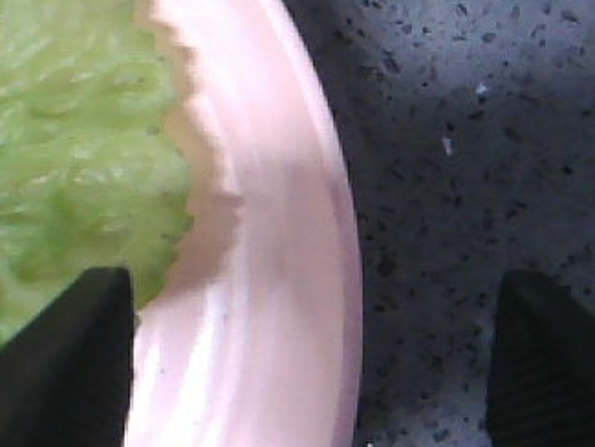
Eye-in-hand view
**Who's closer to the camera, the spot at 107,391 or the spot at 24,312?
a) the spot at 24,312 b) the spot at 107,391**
b)

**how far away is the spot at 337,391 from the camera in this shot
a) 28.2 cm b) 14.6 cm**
b)

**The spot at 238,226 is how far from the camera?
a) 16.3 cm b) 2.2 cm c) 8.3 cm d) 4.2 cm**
a)

